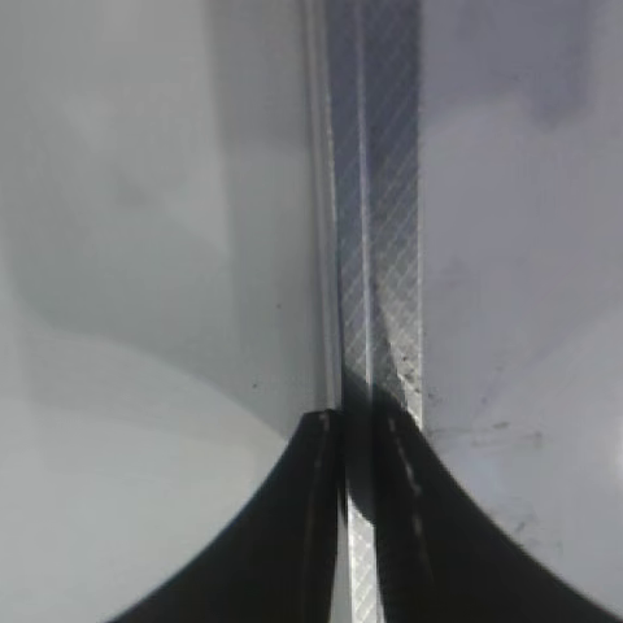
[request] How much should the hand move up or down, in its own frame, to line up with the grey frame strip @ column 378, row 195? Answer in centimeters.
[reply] 5.0 cm up.
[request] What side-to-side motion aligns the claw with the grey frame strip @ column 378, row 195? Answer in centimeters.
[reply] 0.3 cm to the right.
